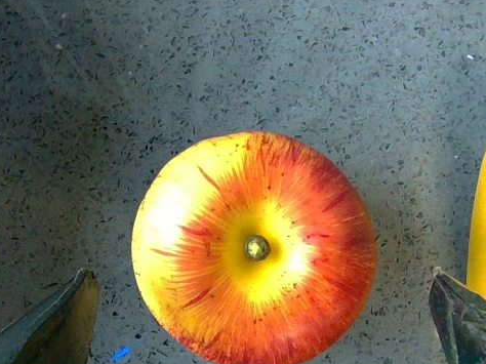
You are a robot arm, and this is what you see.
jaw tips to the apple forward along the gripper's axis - 1.1 cm
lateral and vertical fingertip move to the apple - Left: 0.0 cm / up: 0.4 cm
